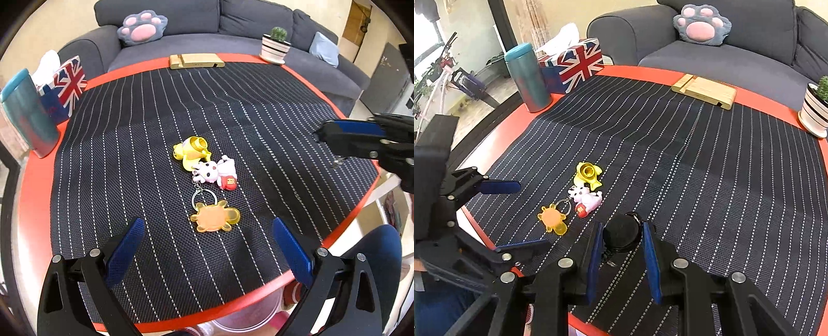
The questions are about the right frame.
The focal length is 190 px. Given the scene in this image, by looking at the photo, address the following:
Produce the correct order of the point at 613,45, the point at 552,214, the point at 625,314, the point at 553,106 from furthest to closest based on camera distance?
the point at 613,45 → the point at 553,106 → the point at 552,214 → the point at 625,314

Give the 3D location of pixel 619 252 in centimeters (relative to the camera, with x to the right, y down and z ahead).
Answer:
(-0.1, 5.5, 11.8)

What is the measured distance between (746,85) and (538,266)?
0.666m

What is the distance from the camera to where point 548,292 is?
0.057 meters

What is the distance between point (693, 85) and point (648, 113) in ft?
0.417

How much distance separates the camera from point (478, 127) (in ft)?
3.886

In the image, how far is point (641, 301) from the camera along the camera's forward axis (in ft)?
0.504

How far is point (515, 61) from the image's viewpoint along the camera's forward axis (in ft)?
0.990

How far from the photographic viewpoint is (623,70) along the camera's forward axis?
0.475 metres

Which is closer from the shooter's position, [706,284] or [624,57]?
[706,284]

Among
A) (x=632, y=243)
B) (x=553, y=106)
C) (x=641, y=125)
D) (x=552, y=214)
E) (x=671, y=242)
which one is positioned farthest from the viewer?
(x=553, y=106)

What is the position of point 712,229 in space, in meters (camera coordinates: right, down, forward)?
(0.101, 0.066, 0.190)

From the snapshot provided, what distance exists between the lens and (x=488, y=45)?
1.850 meters

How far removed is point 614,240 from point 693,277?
62 millimetres

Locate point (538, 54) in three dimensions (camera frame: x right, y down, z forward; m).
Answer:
(-0.204, -0.286, 0.391)

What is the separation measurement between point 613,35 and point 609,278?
0.716 meters

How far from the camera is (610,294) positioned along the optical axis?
0.530 feet

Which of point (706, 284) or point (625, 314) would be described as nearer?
point (706, 284)

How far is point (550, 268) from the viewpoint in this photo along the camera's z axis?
71 mm

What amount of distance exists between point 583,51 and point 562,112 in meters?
0.181

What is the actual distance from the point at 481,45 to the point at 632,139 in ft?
9.855

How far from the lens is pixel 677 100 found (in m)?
0.348

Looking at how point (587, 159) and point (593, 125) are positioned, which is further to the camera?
point (593, 125)
